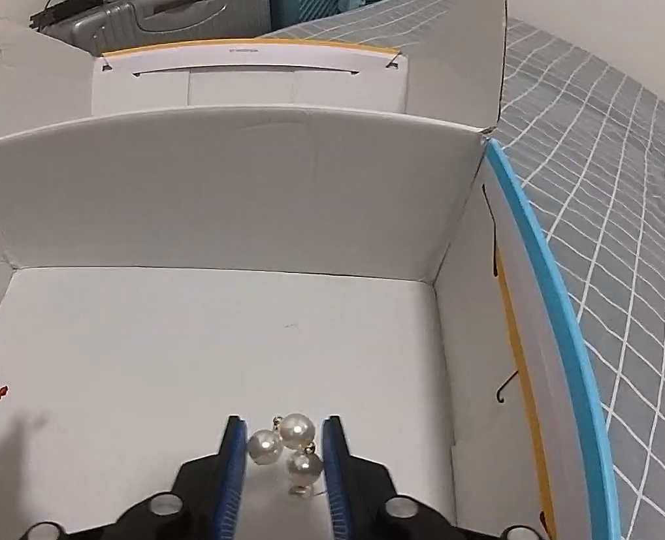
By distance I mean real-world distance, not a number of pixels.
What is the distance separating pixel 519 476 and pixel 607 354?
0.188 meters

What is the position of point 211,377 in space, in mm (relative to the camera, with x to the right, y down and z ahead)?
(-68, 60, 214)

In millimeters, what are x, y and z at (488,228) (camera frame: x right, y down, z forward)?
(75, -22, 184)

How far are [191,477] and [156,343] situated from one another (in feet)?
0.542

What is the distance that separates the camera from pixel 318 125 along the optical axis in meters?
0.188

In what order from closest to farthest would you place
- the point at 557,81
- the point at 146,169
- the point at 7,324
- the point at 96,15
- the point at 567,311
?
the point at 567,311 → the point at 146,169 → the point at 7,324 → the point at 96,15 → the point at 557,81

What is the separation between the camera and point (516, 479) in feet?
0.420

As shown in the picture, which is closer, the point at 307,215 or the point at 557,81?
the point at 307,215

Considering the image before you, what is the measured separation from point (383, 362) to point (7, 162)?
26.3cm

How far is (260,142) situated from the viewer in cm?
19.4

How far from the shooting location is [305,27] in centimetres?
74.2

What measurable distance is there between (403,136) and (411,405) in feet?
0.472

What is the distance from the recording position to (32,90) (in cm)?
25.8

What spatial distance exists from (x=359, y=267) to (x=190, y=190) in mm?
117

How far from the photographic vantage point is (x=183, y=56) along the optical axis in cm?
36.9

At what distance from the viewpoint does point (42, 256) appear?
9.70 inches

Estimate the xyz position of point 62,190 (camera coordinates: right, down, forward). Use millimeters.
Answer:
(-163, -56, 205)

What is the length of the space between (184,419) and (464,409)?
151mm

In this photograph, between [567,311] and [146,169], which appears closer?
[567,311]

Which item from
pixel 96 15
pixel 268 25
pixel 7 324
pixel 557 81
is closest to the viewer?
pixel 7 324

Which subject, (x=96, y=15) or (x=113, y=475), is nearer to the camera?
(x=113, y=475)

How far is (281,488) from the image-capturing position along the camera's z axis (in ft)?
0.584

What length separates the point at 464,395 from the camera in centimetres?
19.7
